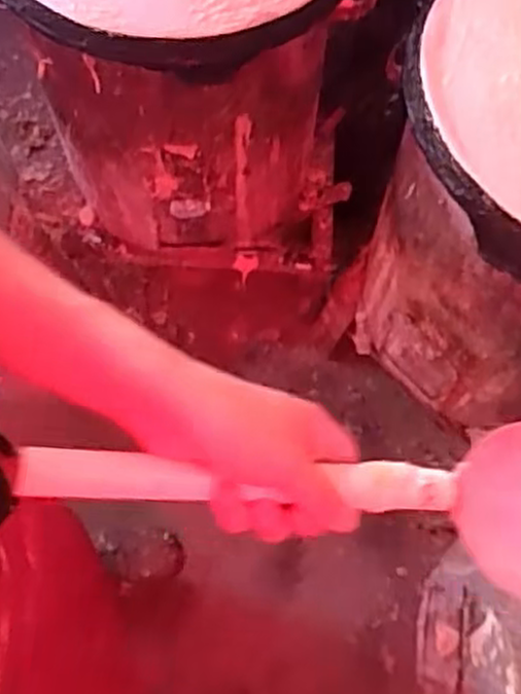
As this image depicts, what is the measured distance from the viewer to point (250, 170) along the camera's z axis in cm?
89.6

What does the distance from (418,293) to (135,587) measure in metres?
0.70

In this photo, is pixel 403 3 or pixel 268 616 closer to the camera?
pixel 403 3

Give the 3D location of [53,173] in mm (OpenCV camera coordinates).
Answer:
(-425, -357, 1508)

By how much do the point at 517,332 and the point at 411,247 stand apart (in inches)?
5.11

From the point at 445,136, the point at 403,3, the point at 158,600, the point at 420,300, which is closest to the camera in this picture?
the point at 445,136

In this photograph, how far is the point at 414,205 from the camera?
74.6cm

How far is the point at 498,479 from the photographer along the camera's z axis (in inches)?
18.53

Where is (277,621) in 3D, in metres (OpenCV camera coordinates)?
(0.022, 0.395, 1.274)

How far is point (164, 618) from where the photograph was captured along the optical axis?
126.3cm

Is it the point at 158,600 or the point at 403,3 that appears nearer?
the point at 403,3

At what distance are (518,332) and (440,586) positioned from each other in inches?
12.55

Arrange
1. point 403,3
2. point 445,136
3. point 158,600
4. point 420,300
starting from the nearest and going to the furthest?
point 445,136
point 420,300
point 403,3
point 158,600

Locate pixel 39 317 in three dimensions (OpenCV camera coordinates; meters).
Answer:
(-0.107, -0.016, 0.372)

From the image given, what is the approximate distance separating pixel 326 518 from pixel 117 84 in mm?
489

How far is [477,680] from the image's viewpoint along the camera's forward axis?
755 mm

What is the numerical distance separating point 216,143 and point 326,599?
30.04 inches

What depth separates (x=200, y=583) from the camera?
127.5 centimetres

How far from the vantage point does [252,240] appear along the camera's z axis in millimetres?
1057

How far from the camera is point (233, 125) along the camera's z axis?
2.609 feet

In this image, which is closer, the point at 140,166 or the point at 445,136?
the point at 445,136

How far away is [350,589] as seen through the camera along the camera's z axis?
1278 mm

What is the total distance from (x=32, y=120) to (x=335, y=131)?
69.3 cm
